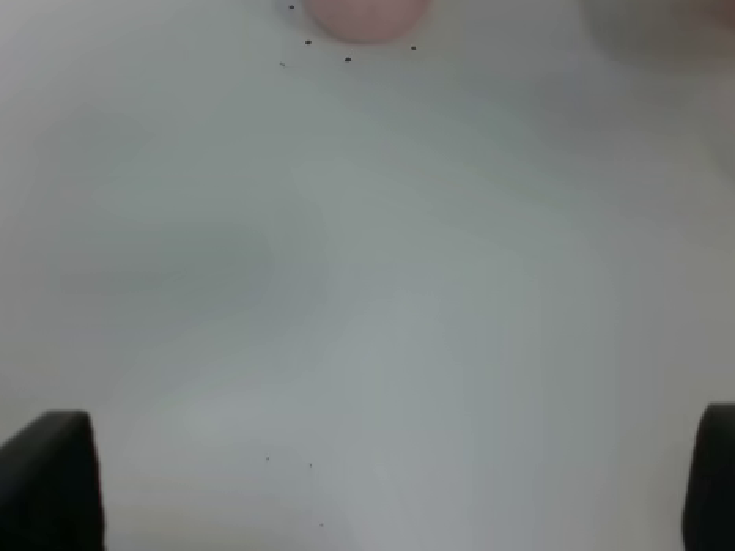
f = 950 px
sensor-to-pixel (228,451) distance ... 38.2cm
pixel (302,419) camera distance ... 39.0cm
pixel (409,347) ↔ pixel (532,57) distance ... 17.7cm
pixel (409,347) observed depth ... 40.7cm
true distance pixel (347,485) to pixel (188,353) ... 8.7cm
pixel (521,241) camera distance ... 43.5cm
